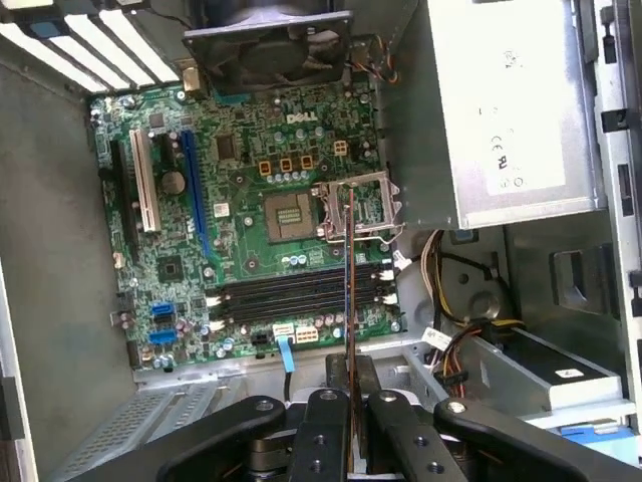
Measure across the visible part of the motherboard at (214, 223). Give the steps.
Real size ~ 25.0 cm
Opposite edges: (111, 234), (399, 205)
Size in pixels = sqrt((399 - 111)**2 + (234 - 205)**2) = 289 px
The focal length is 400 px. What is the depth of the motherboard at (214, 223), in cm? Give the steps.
Depth = focal length * real size / size in pixels = 400 * 25.0 / 289 = 34.6 cm
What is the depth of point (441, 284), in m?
0.36
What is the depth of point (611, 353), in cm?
22.3
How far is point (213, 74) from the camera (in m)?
0.26
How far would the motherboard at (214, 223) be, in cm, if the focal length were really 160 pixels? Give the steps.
Depth = focal length * real size / size in pixels = 160 * 25.0 / 289 = 13.8 cm
